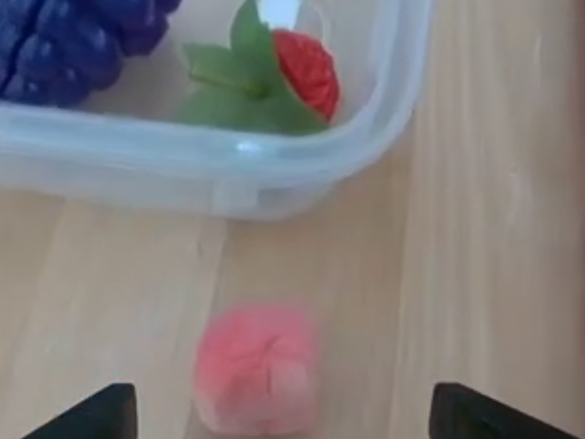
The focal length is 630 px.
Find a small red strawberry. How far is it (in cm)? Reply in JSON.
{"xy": [306, 60], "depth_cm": 15.2}
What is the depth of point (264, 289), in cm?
16.1
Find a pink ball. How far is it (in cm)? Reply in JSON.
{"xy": [254, 376], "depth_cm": 12.8}
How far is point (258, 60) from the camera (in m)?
0.150
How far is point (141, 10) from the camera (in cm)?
16.0
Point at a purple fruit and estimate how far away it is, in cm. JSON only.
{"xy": [76, 10], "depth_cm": 15.2}
